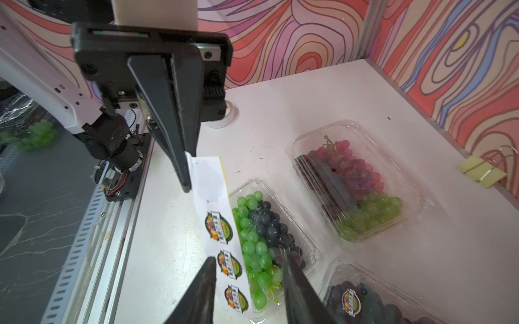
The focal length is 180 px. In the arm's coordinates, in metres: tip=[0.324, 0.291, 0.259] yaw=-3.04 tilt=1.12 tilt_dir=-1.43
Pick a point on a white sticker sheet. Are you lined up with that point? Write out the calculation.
White sticker sheet: pixel (216, 219)
Going straight down, the gripper lands at: (262, 293)
Error right in the image ≈ -0.019 m
Error up in the image ≈ 0.021 m
Image right, in the arm's axes = (cos(yaw), sin(yaw)) = (cos(-3.04), sin(-3.04)) = (-0.995, -0.101)
Image up, in the arm's axes = (-sin(yaw), cos(yaw)) = (0.101, -0.995)
Move = error right * image right + error up * image up = -0.019 * (-0.995, -0.101) + 0.021 * (0.101, -0.995) = (0.021, -0.019) m
Goal = tip + move = (0.324, 0.291) + (0.021, -0.019) = (0.345, 0.272) m
Distance to move = sqrt(0.021^2 + (-0.019)^2) = 0.028 m
Lined up (within 0.02 m)? 0.028 >= 0.02, so no
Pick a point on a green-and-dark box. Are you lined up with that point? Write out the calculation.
Green-and-dark box: pixel (266, 238)
Going straight down, the gripper lands at: (262, 293)
Error right in the image ≈ 0.009 m
Error up in the image ≈ 0.071 m
Image right, in the arm's axes = (cos(yaw), sin(yaw)) = (cos(-3.04), sin(-3.04)) = (-0.995, -0.101)
Image up, in the arm's axes = (-sin(yaw), cos(yaw)) = (0.101, -0.995)
Move = error right * image right + error up * image up = 0.009 * (-0.995, -0.101) + 0.071 * (0.101, -0.995) = (-0.002, -0.072) m
Goal = tip + move = (0.324, 0.291) + (-0.002, -0.072) = (0.322, 0.219) m
Distance to move = sqrt((-0.002)^2 + (-0.072)^2) = 0.072 m
Lined up (within 0.02 m)? 0.072 >= 0.02, so no
